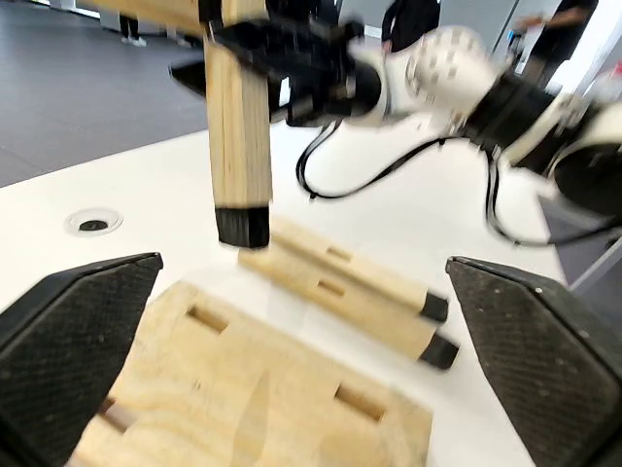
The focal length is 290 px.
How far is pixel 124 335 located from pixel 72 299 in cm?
2.4

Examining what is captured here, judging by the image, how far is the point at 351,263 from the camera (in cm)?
30.6

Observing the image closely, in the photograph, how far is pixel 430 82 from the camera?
25.4cm

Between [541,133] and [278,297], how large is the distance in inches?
10.51

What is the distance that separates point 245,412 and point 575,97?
0.325 metres

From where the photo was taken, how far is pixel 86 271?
6.7 centimetres

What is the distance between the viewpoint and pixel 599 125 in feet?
0.685

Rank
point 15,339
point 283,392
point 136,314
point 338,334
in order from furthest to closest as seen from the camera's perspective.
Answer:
point 338,334 > point 283,392 > point 136,314 > point 15,339

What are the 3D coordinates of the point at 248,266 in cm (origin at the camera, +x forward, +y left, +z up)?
(32.1, 6.8, -1.9)

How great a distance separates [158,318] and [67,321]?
0.565 ft

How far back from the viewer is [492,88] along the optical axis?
23.9 centimetres

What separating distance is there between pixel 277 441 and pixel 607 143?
0.971 feet

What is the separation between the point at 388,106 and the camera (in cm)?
27.6

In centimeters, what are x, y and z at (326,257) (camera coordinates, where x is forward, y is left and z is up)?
(30.8, -1.6, -0.9)

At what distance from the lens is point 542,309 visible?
2.43 inches

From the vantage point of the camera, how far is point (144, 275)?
0.292 ft

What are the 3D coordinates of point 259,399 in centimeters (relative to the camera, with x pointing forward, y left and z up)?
(19.1, 3.3, -9.8)

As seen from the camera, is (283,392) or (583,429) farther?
(283,392)

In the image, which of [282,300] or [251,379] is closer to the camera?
[251,379]

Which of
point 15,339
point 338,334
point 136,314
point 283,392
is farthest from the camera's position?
point 338,334

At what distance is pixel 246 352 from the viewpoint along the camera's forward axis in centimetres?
21.2

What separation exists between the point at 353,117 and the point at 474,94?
10.0cm
